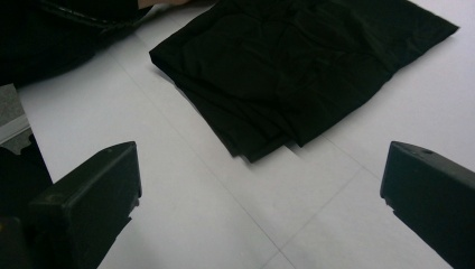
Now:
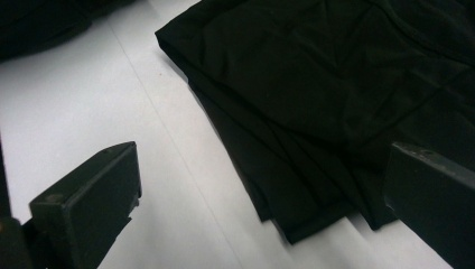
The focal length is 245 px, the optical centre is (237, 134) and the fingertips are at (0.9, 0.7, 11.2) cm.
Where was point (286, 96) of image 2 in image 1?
[241, 81]
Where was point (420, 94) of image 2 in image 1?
[320, 70]
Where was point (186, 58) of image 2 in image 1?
[172, 67]
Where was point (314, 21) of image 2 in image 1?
[254, 37]
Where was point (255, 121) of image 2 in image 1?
[223, 99]
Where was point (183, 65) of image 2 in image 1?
[170, 72]
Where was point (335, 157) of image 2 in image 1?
[273, 109]
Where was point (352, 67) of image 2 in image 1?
[281, 61]
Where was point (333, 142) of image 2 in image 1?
[271, 101]
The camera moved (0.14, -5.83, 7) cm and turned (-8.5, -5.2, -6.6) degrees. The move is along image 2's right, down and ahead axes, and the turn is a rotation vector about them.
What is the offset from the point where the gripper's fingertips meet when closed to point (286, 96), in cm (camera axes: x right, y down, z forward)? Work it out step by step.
In image 1: (241, 81)
Lens distortion: small
With the camera's turn undone = (241, 81) rotated by (8.5, 5.2, 6.6) degrees = (273, 43)
Disparity in y = 43 - 96 = -53 px
Pixels from centre = 43 - 134 = -91 px
Depth = (focal length * move down - pixels from centre * move ahead) / disparity = (245 * (-5.83) - (-91) * 7) / (-53) = (-1428.35 - (-637)) / (-53) = -791.35 / (-53) = 14.9 cm
Right of the camera = (x - centre x) * depth / focal length = (286 - 237) * 14.9 / 245 = 3.0 cm
Down from the camera = (y - centre y) * depth / focal length = (96 - 134) * 14.9 / 245 = -2.3 cm
From the fingertips = (right, down, depth) - fingertips = (3.0, -2.3, 14.9) - (0.9, 0.7, 11.2) = (2.1, -3.0, 3.7) cm
Between the fingers? no
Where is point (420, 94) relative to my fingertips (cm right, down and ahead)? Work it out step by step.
In image 1: (320, 70)
Lens distortion: small
With the camera's turn undone = (320, 70) rotated by (8.5, 5.2, 6.6) degrees = (360, 38)
Disparity in x = 360 - 420 = -60 px
Pixels from centre = 360 - 237 = 123 px
Depth = (focal length * move right - pixels from centre * move ahead) / disparity = (245 * 0.14 - 123 * 7) / (-60) = (34.3 - 861) / (-60) = -826.7 / (-60) = 13.8 cm
Right of the camera ~ 10.5 cm
Down from the camera ~ -2.3 cm
From the fingertips = (right, down, depth) - fingertips = (10.5, -2.3, 13.8) - (0.9, 0.7, 11.2) = (9.6, -3.0, 2.6) cm
Between the fingers? no
